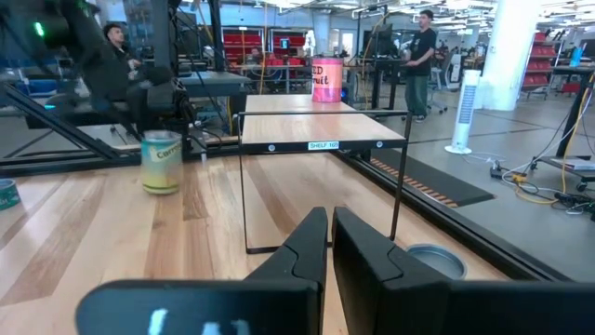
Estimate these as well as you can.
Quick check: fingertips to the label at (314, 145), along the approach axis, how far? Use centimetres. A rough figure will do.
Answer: 24
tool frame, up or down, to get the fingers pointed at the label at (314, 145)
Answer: down
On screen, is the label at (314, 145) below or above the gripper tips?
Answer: above
